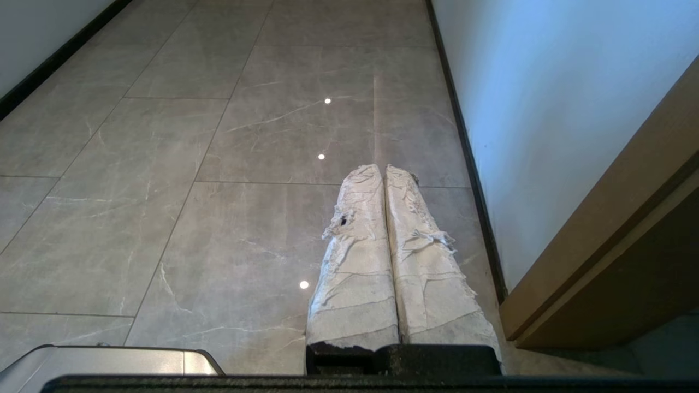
### From where the camera is, is pixel (185, 317) the more distant one compared to pixel (408, 48)?
no

### Estimate how far from the lens pixel (629, 138) is. (Unit: centimeters)
44.9 centimetres

### how far is it pixel (629, 138) to pixel (185, 317)
(Unit: centimeters)
88.3 centimetres

### Identify whichever of pixel (387, 153) and pixel (599, 217) lies farther from the camera.
pixel (387, 153)

